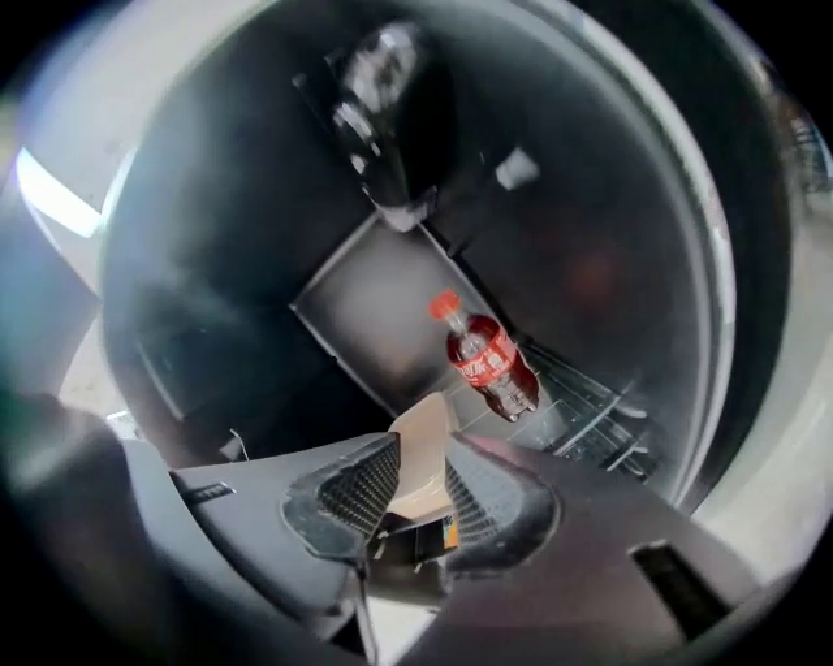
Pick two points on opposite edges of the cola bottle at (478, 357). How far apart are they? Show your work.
True span ≈ 6.1 cm
Edges: (460, 372), (508, 335)
Span in pixels = sqrt((508 - 460)^2 + (372 - 335)^2) = 61 px
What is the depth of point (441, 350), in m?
0.389
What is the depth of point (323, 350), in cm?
39.9
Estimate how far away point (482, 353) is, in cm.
17.8
